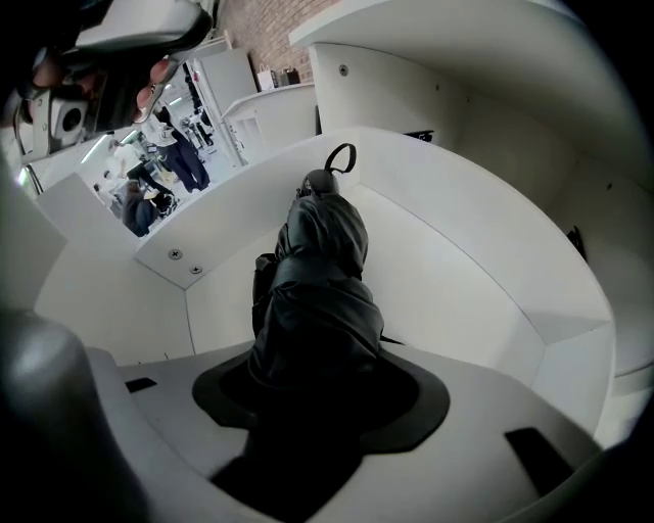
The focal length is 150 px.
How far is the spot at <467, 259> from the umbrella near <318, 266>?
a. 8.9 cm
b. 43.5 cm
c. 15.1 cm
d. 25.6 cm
c
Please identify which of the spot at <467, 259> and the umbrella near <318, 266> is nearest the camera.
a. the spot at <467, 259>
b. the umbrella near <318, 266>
b
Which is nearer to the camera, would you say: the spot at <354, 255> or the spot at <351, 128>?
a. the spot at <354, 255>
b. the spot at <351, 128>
a
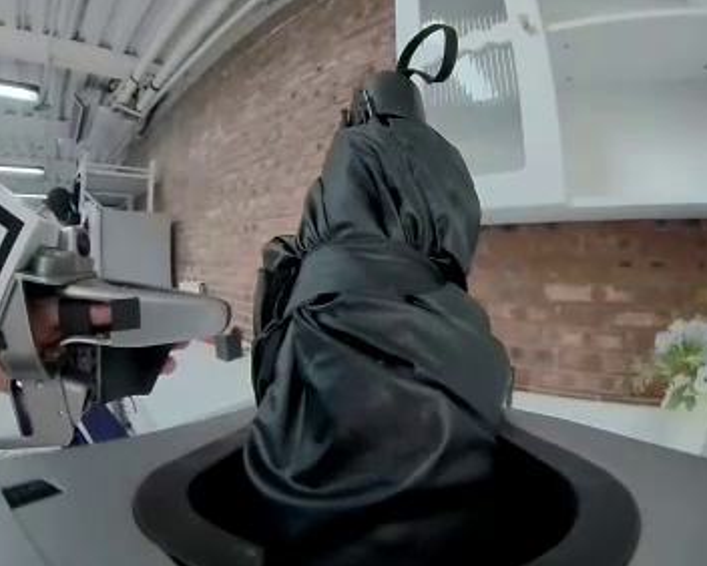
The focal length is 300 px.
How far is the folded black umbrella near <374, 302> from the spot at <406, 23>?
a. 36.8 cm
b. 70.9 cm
b
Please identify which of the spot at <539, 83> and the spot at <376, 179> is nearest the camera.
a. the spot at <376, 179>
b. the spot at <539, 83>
a
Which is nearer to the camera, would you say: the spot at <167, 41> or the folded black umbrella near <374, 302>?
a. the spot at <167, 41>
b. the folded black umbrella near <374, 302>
b
